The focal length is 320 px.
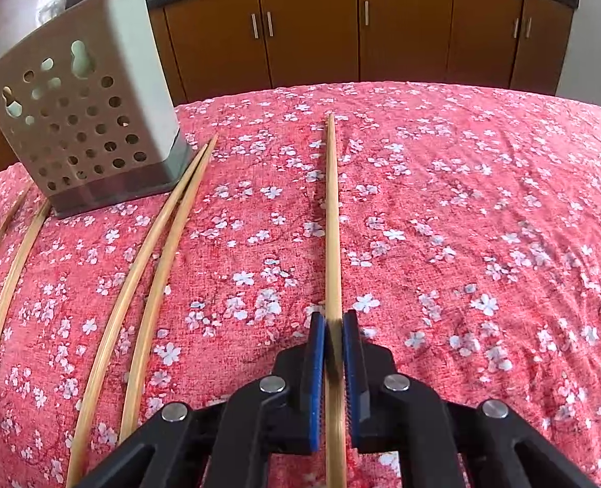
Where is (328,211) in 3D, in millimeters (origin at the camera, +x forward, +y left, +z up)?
(168, -15, 17)

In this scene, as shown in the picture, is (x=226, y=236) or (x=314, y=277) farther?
(x=226, y=236)

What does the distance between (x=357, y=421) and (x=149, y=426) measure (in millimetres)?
52

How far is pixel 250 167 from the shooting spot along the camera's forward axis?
0.211 metres

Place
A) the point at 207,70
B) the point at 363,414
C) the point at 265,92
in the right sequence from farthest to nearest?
the point at 207,70
the point at 265,92
the point at 363,414

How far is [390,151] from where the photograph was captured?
20.8cm

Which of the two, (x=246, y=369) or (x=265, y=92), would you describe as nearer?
(x=246, y=369)

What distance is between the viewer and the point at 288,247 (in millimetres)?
161

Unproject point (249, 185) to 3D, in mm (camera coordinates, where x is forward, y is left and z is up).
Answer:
(199, 33, 37)

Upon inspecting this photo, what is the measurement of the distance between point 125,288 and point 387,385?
137 millimetres

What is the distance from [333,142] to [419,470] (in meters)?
0.203

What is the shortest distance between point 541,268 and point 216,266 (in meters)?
0.169

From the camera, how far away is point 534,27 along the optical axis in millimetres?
924

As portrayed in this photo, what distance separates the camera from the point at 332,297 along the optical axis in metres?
0.134

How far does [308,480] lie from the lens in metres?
0.090

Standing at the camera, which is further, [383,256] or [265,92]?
[265,92]

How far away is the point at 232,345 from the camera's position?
129mm

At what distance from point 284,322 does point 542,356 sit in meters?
0.115

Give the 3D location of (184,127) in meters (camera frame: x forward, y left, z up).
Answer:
(0.265, 0.109, 0.106)

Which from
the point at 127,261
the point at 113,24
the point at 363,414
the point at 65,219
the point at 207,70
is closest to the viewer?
the point at 363,414

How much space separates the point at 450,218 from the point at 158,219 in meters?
0.171

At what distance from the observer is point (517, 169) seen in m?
0.184

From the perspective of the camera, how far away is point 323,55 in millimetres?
1133
